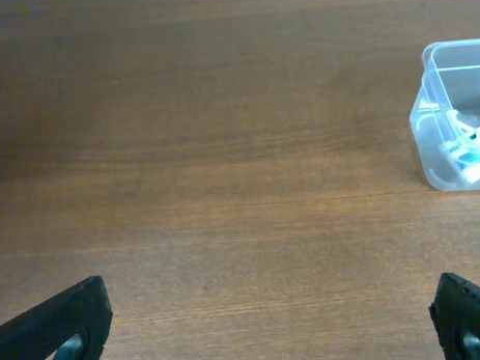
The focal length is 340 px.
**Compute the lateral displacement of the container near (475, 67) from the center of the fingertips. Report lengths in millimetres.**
From here, 216 millimeters right.

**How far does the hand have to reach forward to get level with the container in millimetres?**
Something like 304 millimeters.

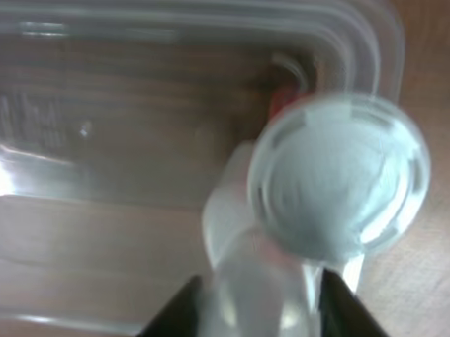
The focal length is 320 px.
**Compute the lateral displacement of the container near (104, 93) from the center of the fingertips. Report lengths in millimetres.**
From here, 94 millimeters left.

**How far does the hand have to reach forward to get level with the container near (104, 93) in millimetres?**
Something like 136 millimeters.

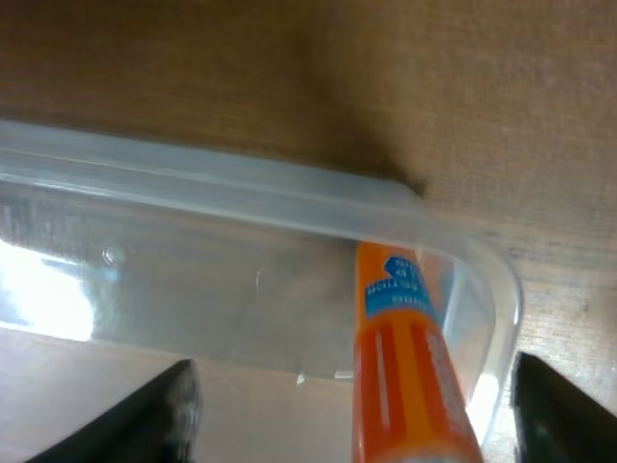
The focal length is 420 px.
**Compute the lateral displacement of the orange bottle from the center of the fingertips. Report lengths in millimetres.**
From here, 15 millimeters right.

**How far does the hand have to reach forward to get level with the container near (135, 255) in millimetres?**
Something like 114 millimeters.

